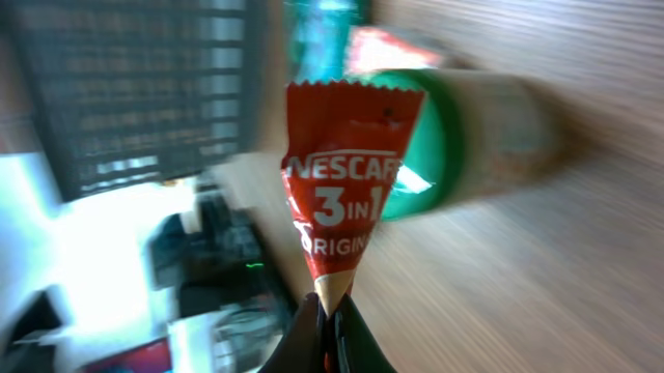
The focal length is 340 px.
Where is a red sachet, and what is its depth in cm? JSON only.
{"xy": [351, 119], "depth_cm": 6.5}
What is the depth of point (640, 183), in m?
0.139
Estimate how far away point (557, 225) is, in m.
0.170
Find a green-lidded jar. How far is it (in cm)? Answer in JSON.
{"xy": [485, 139], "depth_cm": 13.4}
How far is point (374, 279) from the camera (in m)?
0.329
